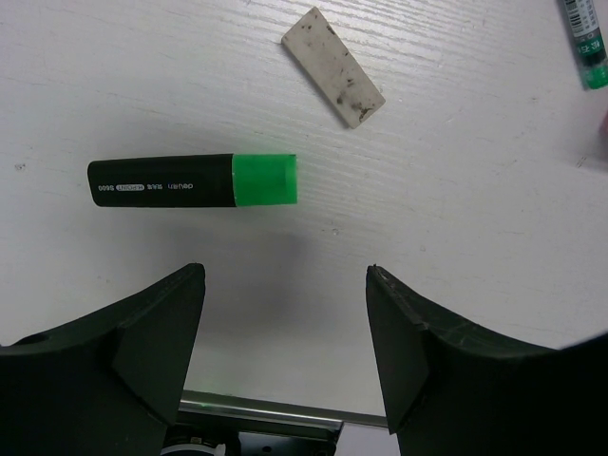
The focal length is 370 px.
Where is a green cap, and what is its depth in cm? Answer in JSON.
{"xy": [264, 180], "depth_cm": 18.7}
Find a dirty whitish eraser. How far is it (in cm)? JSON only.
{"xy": [311, 40], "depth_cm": 16.7}
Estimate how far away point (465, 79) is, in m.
0.188
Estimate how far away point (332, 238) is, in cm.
21.7
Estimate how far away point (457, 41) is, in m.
0.181
